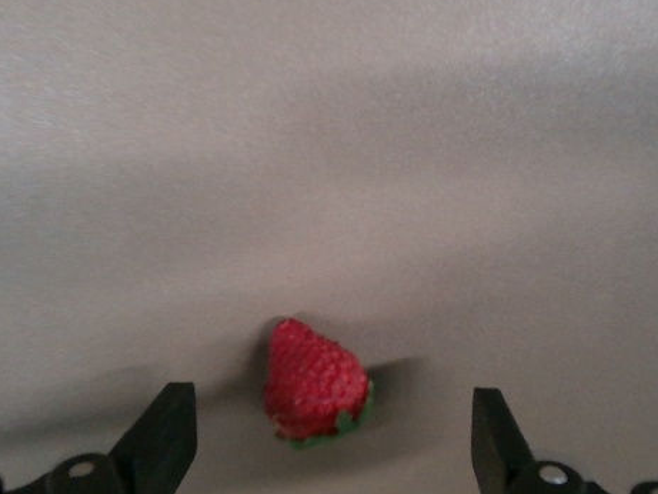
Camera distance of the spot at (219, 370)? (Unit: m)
0.174
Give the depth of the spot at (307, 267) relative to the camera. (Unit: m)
0.168
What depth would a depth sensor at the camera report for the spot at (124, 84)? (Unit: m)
0.153
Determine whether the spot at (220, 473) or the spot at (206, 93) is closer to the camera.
spot at (206, 93)
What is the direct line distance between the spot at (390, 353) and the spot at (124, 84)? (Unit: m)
0.111
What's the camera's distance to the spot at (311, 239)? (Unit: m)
0.166
